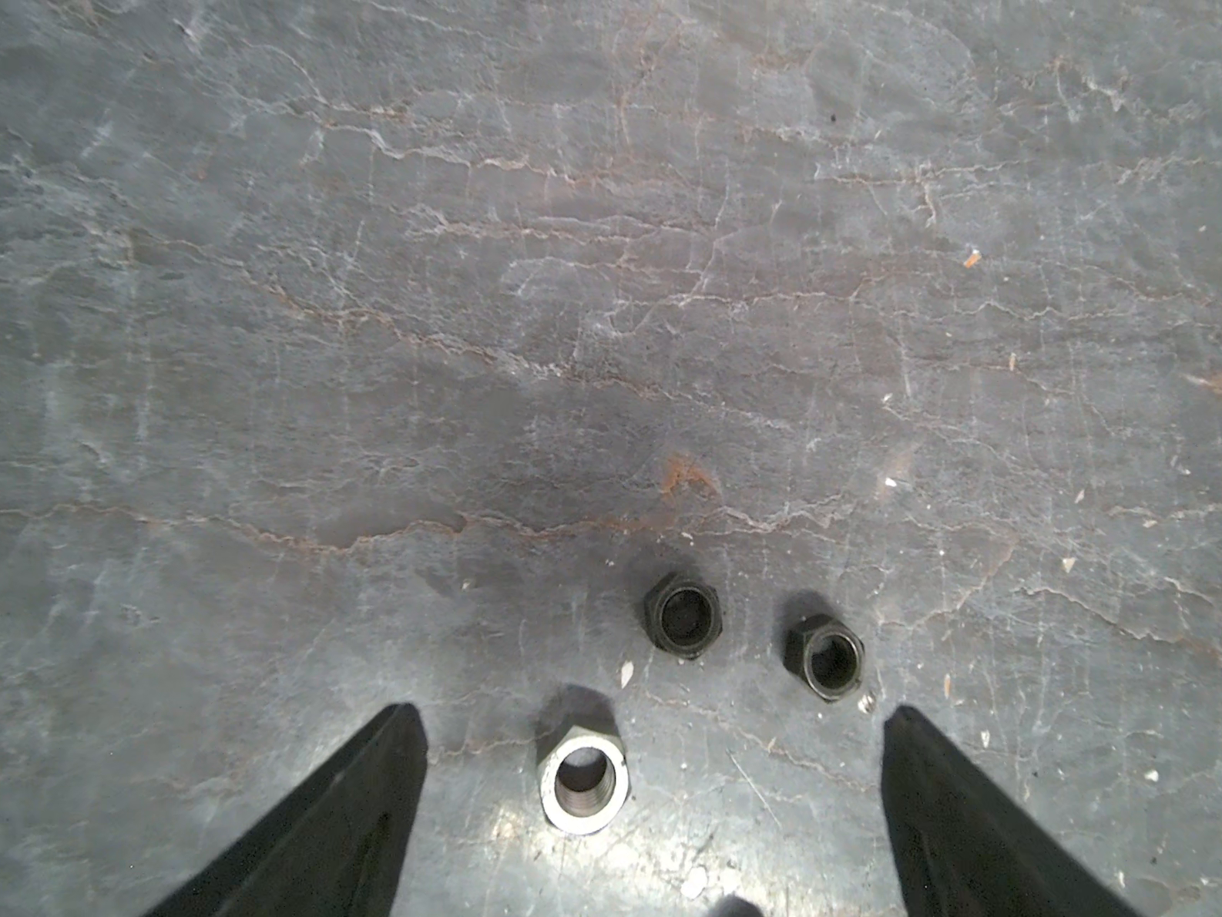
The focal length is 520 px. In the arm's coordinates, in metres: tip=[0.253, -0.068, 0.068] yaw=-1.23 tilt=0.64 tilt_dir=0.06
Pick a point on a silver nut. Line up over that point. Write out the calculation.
Silver nut: pixel (583, 769)
Going straight down, the gripper lands at: (599, 658)
Error right in the picture ≈ -0.005 m
Error up in the picture ≈ -0.028 m
Picture right, in the arm's axes = (cos(yaw), sin(yaw)) = (cos(-1.23), sin(-1.23)) = (0.334, -0.942)
Picture up, in the arm's axes = (-sin(yaw), cos(yaw)) = (0.942, 0.334)
Move = error right × picture right + error up × picture up = -0.005 × (0.334, -0.942) + (-0.028) × (0.942, 0.334) = (-0.028, -0.005) m
Goal = tip + move = (0.253, -0.068) + (-0.028, -0.005) = (0.225, -0.073) m
Length of the move = √((-0.028)² + (-0.005)²) = 0.028 m
Lined up to begin with (within 0.02 m)? 0.028 ≥ 0.02, so no
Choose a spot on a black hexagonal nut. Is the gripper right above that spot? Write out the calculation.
Black hexagonal nut: pixel (680, 608)
Going straight down, the gripper lands at: (599, 658)
Error right in the picture ≈ 0.024 m
Error up in the picture ≈ 0.013 m
Picture right, in the arm's axes = (cos(yaw), sin(yaw)) = (cos(-1.23), sin(-1.23)) = (0.334, -0.942)
Picture up, in the arm's axes = (-sin(yaw), cos(yaw)) = (0.942, 0.334)
Move = error right × picture right + error up × picture up = 0.024 × (0.334, -0.942) + 0.013 × (0.942, 0.334) = (0.020, -0.018) m
Goal = tip + move = (0.253, -0.068) + (0.020, -0.018) = (0.273, -0.086) m
Length of the move = √(0.020² + (-0.018)²) = 0.027 m
Lined up (within 0.02 m)? 0.027 ≥ 0.02, so no
